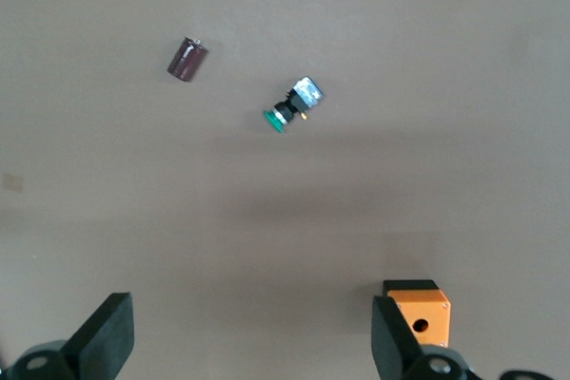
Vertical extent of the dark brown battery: 2.5 centimeters
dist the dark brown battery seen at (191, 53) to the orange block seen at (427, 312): 46.6 centimeters
